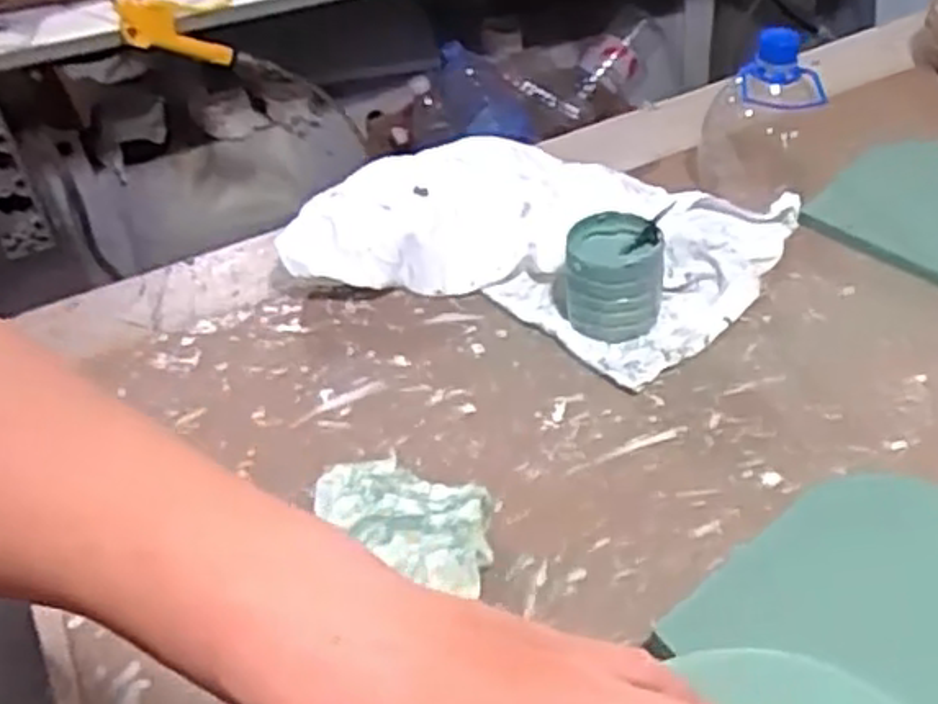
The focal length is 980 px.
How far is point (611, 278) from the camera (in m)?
0.635
